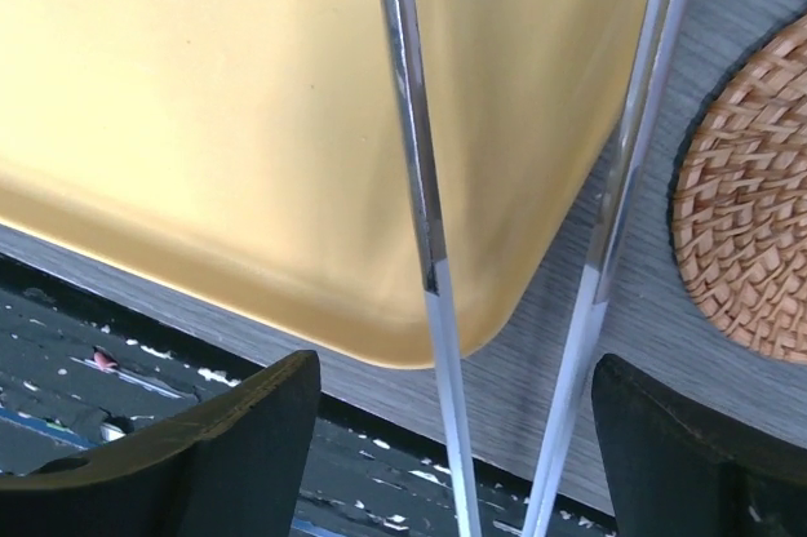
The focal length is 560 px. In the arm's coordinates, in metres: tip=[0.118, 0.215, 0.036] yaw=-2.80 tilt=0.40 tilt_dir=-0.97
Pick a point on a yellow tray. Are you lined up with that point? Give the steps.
Yellow tray: pixel (160, 116)
Spot straight below the gripper: (458, 333)
Error right in the picture ≈ -0.081 m
Error up in the picture ≈ 0.059 m
Picture right, in the arm's axes = (cos(yaw), sin(yaw)) = (cos(-2.80), sin(-2.80)) = (-0.942, -0.335)
Picture up, in the arm's axes = (-sin(yaw), cos(yaw)) = (0.335, -0.942)
Move = error right × picture right + error up × picture up = -0.081 × (-0.942, -0.335) + 0.059 × (0.335, -0.942) = (0.096, -0.028) m
Goal = tip + move = (0.118, 0.215) + (0.096, -0.028) = (0.214, 0.187) m
Length of the move = √(0.096² + (-0.028)²) = 0.100 m
Lined up (within 0.02 m)? 0.100 ≥ 0.02, so no
